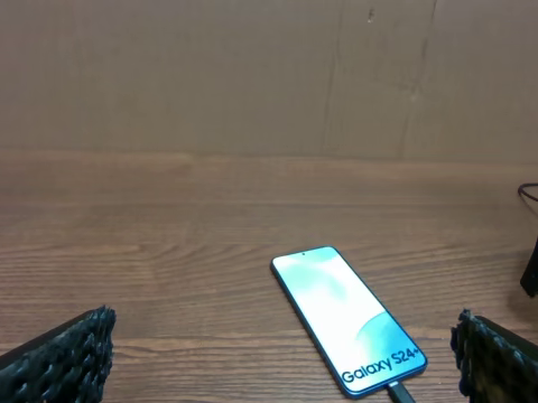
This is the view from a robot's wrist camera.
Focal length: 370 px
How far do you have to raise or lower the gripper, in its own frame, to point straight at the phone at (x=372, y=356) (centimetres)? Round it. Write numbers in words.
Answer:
Sixteen centimetres down.
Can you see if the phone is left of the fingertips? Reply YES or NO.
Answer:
NO.
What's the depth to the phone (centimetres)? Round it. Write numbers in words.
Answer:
Twenty-eight centimetres.
